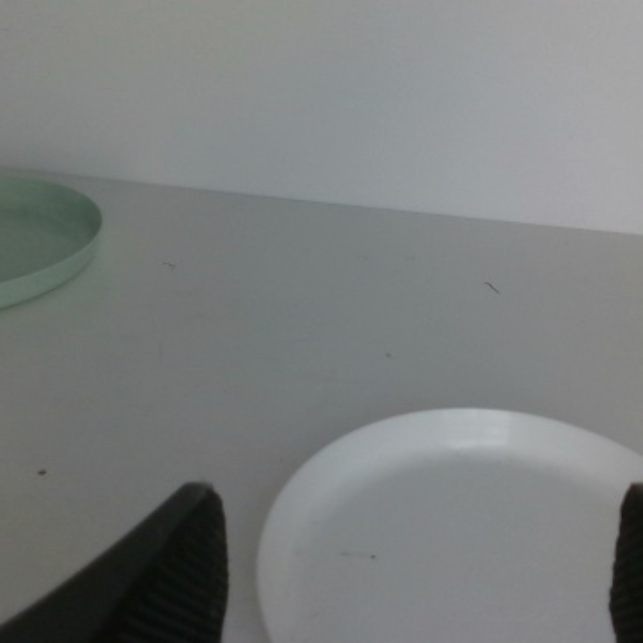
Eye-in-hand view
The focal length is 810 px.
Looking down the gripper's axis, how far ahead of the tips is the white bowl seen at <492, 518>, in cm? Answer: 20.3 centimeters.
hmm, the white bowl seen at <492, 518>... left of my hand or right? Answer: Confirmed: right.
